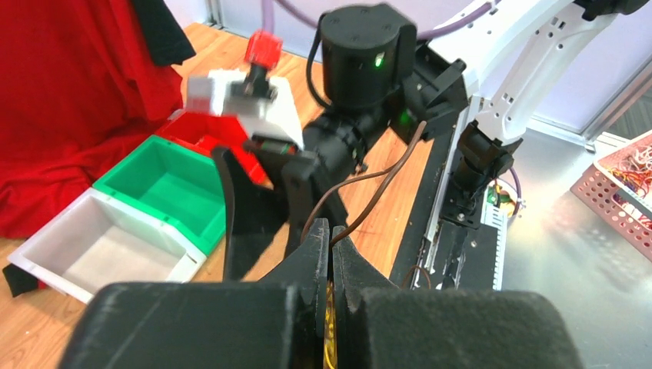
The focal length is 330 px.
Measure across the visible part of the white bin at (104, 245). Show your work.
True size: about 12.7 cm
Edges: (85, 302), (131, 207)
Apparent size = sqrt((131 - 85)^2 + (302 - 207)^2) = 106 px
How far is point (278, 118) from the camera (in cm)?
21.6
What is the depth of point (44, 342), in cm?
40.3
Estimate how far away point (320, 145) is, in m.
0.257
